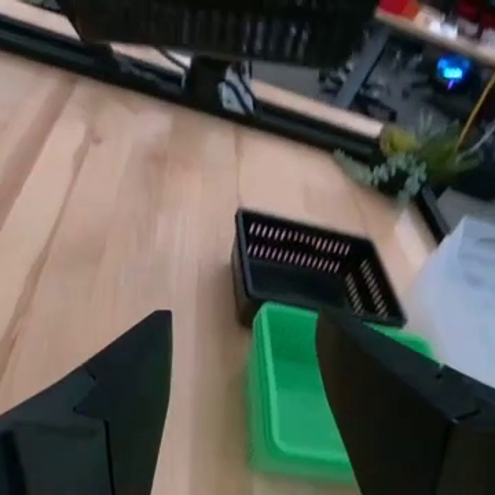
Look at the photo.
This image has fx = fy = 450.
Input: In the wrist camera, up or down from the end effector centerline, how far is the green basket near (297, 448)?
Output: 15.0 cm down.
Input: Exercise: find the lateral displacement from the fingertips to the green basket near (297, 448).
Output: Best guess: 4.8 cm to the right.
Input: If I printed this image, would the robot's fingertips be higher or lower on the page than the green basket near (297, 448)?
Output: In the image, the robot's fingertips appear higher than the green basket near (297, 448).
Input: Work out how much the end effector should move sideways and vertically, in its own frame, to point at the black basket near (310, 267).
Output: Move the gripper 10.7 cm to the right and 13.1 cm down.
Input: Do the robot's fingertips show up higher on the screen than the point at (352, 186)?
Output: No.
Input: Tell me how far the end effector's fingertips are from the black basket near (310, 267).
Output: About 38.7 cm.
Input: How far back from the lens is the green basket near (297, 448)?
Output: Approximately 26.7 cm.
